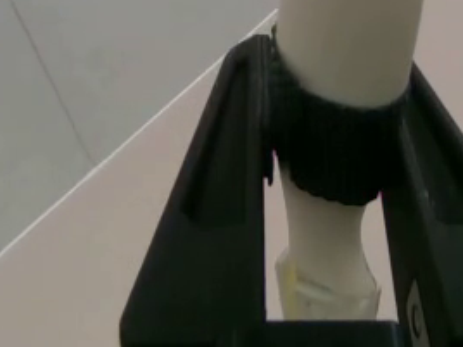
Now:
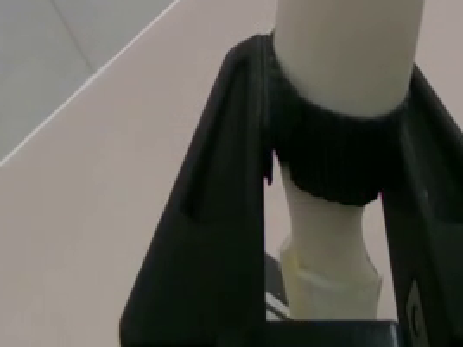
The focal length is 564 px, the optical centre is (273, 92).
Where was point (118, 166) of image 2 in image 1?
[112, 258]
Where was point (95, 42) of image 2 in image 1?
[98, 136]
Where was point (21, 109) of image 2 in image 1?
[24, 200]
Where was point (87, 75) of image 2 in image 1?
[87, 167]
